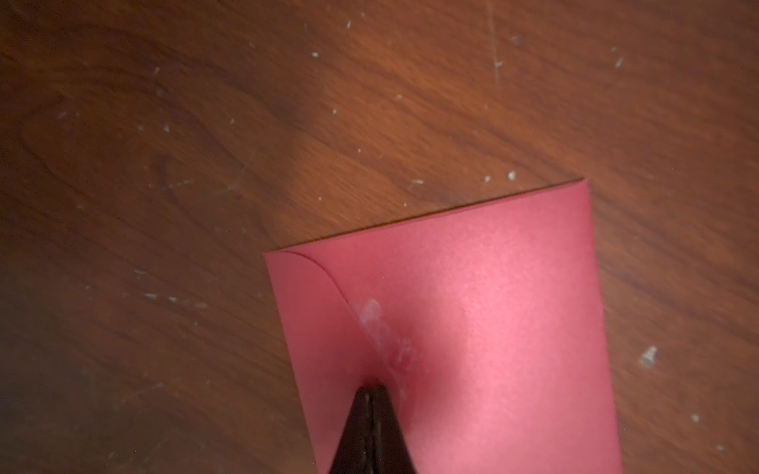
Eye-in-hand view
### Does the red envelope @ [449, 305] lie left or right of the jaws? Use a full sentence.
The red envelope @ [449, 305] lies to the gripper's right.

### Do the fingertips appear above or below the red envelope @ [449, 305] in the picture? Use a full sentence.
The fingertips appear below the red envelope @ [449, 305] in the picture.

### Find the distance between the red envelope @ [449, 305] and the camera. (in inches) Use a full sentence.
The distance from the camera to the red envelope @ [449, 305] is 3.6 in.

